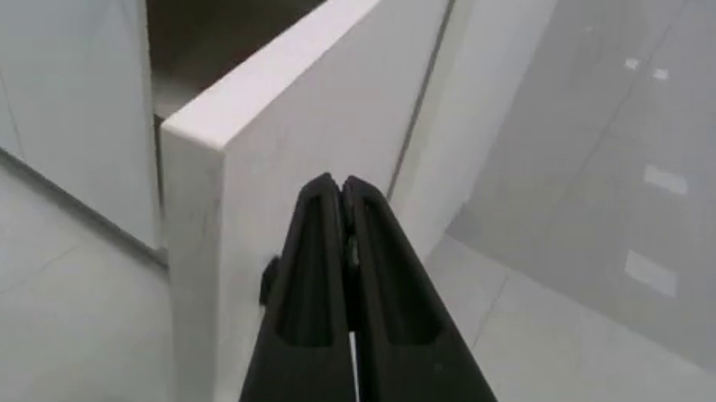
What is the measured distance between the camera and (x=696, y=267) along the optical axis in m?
1.07

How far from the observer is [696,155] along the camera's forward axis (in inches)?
38.63

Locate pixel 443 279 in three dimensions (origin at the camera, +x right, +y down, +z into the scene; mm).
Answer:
(180, 170, 1118)

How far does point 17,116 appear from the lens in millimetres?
1012

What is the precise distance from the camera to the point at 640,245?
3.640 feet

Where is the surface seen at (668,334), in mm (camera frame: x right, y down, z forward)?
(616, 268, 1088)

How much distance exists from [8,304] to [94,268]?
159mm

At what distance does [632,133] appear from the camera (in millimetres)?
1010

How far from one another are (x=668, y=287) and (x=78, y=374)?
1.15 m

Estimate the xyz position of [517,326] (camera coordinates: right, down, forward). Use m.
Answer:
(0.314, 0.252, 1.057)

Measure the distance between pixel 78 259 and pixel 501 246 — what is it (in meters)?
0.94

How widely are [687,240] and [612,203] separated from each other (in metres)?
0.15

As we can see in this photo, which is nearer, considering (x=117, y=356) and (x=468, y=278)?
(x=117, y=356)

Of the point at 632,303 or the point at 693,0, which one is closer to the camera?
the point at 693,0

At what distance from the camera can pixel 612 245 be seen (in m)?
1.14

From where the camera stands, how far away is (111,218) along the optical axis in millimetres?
988

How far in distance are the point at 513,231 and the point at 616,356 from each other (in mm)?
327

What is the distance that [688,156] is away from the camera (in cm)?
98.8

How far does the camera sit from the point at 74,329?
2.829 ft

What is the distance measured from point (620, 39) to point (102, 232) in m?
1.05
